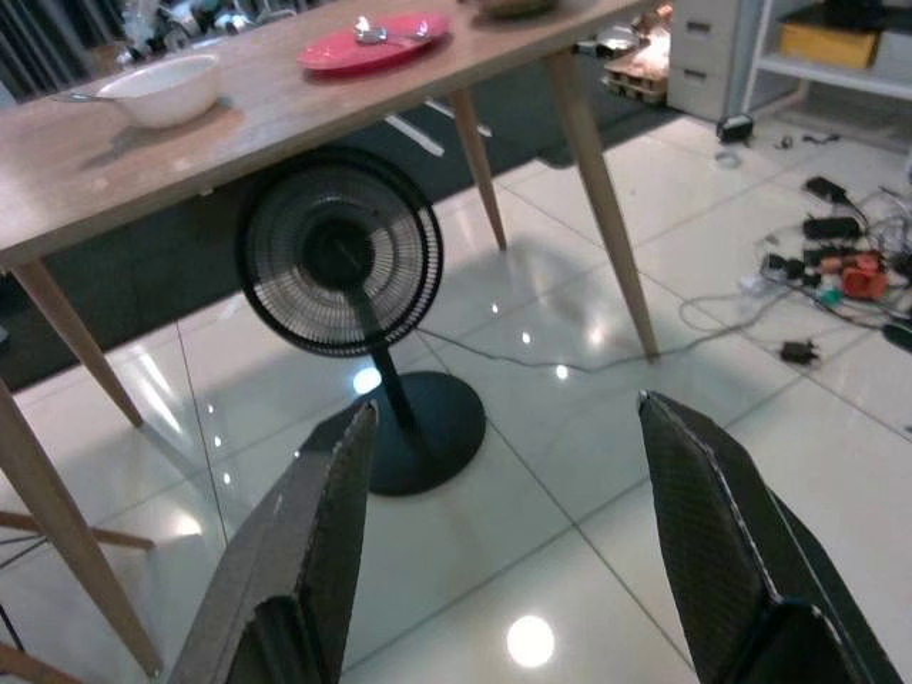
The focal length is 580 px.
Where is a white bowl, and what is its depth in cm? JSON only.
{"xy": [166, 93], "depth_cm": 64.7}
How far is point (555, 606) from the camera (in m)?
0.861
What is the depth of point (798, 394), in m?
1.055
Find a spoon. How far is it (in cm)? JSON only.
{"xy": [368, 34], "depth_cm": 76.0}
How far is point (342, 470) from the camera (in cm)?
8.6
